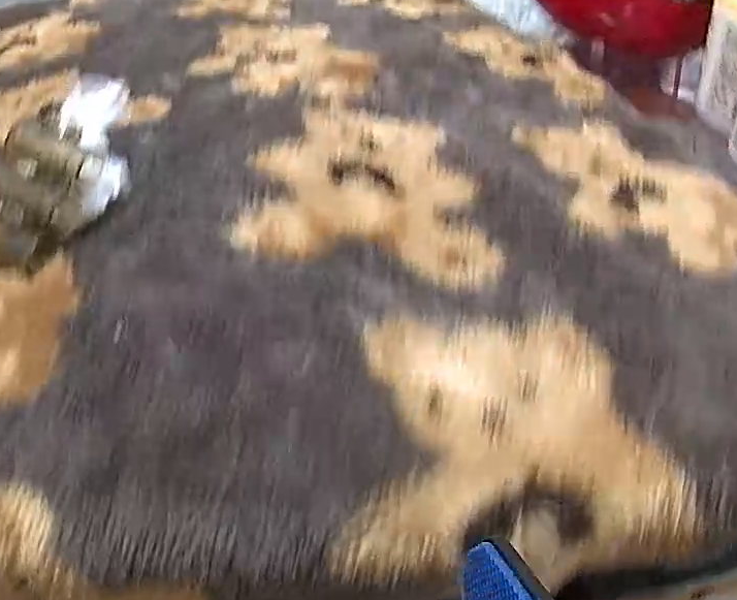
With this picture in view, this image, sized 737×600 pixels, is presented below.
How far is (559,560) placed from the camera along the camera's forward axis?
16.3cm

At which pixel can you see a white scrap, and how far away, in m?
[101, 132], 0.236 m

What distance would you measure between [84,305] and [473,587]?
150 mm

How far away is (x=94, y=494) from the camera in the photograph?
0.145m

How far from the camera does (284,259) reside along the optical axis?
215 mm

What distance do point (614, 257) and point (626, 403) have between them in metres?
0.072

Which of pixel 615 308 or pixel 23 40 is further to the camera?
pixel 23 40

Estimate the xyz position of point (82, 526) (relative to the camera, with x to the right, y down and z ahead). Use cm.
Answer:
(-7.0, 5.7, 14.0)

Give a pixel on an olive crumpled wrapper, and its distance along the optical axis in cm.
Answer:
[29, 204], 20.6 cm

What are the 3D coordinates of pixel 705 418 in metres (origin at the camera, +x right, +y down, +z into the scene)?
(0.109, 0.033, 0.179)

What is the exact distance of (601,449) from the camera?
168 mm

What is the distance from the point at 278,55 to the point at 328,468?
28.5 centimetres

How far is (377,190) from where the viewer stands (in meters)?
0.252

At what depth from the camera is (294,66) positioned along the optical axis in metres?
0.351

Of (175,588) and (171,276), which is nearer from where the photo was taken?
(175,588)

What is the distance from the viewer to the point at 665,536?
16.6 cm

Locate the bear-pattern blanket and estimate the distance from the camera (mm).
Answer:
(308, 354), 185 mm

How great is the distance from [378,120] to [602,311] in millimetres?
146

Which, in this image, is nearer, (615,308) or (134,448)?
(134,448)

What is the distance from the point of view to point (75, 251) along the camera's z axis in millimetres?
214
